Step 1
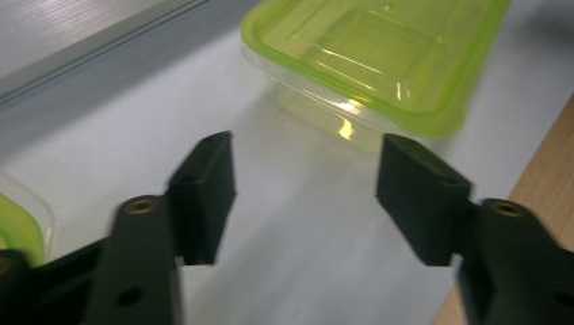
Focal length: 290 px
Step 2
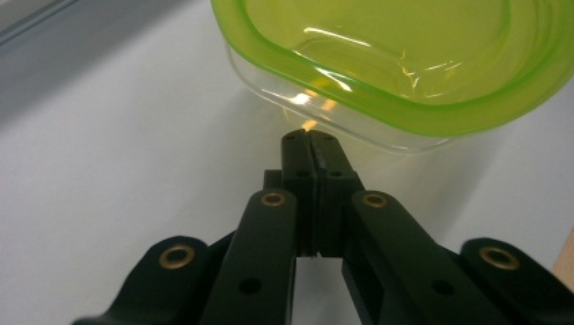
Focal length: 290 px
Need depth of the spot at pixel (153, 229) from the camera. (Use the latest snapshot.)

11.4 centimetres

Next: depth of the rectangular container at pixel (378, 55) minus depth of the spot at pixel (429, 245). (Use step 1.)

13.0 centimetres

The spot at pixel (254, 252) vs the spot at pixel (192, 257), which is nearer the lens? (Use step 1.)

The spot at pixel (192, 257)

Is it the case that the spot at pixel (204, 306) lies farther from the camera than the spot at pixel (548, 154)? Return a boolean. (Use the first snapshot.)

False

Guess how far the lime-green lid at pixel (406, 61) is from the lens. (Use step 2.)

14.5 centimetres

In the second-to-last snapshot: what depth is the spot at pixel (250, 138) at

17.2 centimetres

